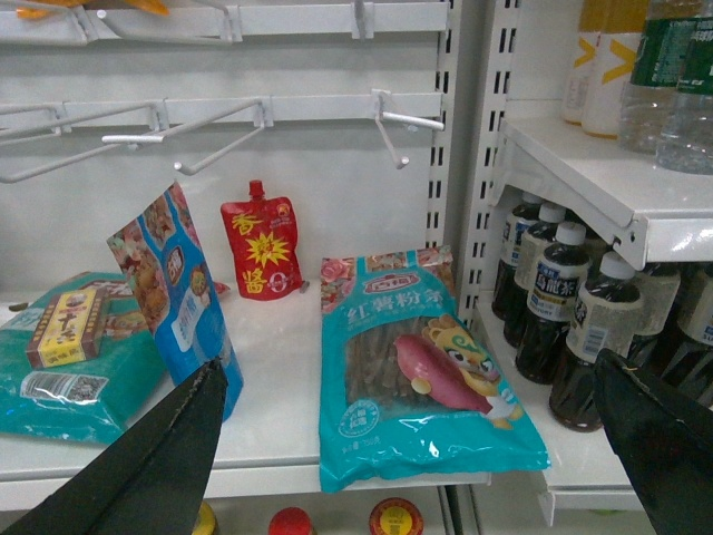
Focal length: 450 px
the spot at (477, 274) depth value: 743 mm
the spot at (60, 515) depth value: 59 mm
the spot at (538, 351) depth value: 566 mm
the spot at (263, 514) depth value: 643 mm
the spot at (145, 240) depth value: 369 mm
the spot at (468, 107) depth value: 637 mm
